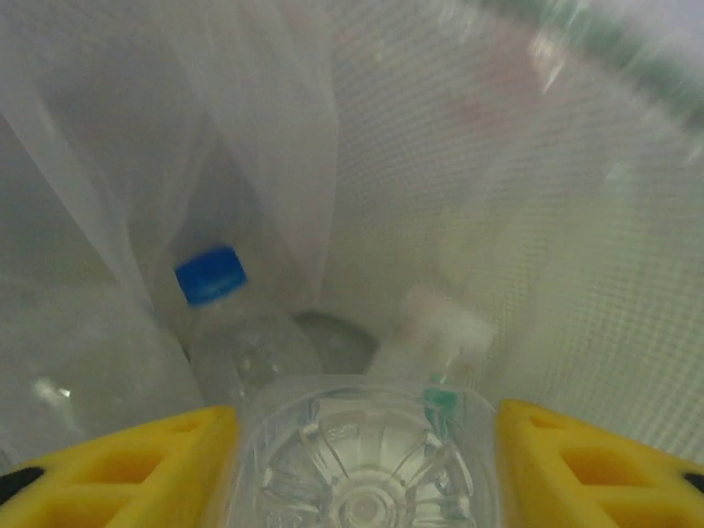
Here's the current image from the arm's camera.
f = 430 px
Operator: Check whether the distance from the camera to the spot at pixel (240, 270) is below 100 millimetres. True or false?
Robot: False
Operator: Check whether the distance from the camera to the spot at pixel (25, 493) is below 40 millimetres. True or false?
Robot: False
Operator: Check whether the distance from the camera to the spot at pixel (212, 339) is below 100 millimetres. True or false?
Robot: False
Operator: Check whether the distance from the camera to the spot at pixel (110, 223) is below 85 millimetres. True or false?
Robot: False
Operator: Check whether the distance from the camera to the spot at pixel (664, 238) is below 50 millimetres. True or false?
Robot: False
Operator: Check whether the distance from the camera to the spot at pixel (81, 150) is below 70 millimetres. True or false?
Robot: False
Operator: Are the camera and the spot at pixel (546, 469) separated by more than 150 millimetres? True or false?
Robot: False
